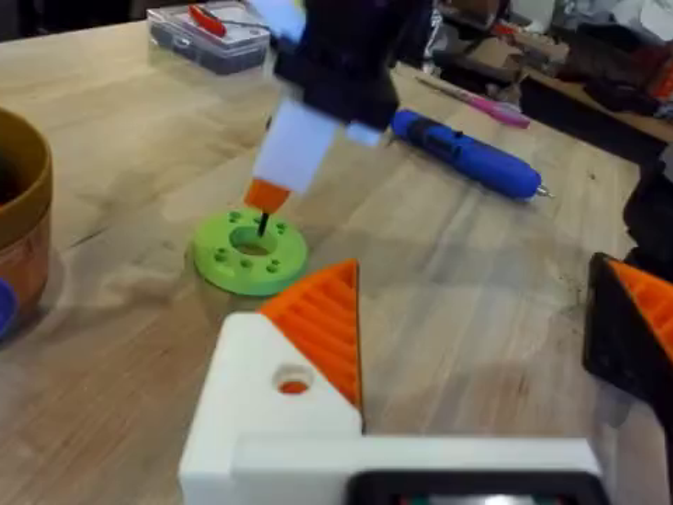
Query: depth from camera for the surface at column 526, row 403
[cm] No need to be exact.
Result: 37
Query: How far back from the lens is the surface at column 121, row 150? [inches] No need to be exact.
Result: 19
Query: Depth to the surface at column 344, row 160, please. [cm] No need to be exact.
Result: 59
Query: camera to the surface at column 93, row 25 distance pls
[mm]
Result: 2464
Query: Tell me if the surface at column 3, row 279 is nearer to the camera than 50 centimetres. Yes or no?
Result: yes
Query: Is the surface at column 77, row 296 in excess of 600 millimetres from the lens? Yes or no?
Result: no
